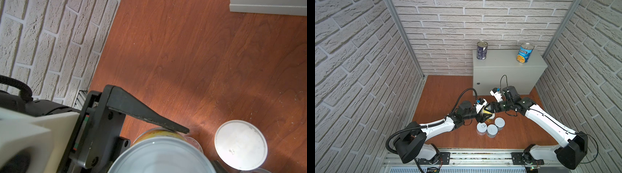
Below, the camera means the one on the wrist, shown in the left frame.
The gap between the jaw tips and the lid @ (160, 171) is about 2.1cm.
